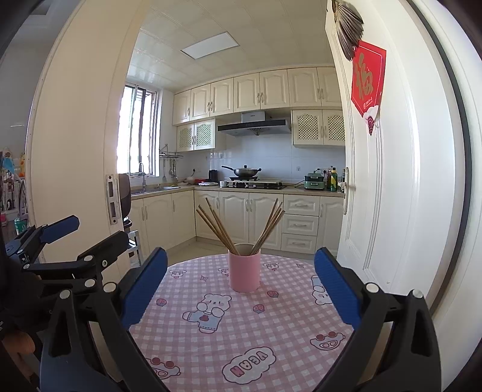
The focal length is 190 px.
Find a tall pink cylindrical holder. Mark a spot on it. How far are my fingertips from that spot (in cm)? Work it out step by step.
Where the fingertips would meet: at (242, 247), depth ≈ 12.9 cm
Tall pink cylindrical holder: at (245, 267), depth ≈ 41.2 cm
Ahead = object depth - fingertip depth = 41.2 - 12.9 = 28.3 cm
Right of the fingertips ≈ 0.9 cm
Down from the fingertips ≈ 12.9 cm
Total distance = sqrt(ahead^2 + right^2 + down^2) = sqrt(28.3^2 + 0.9^2 + 12.9^2) = 31.1 cm
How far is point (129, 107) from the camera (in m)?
2.010
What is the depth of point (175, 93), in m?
2.589
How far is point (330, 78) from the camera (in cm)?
166.2
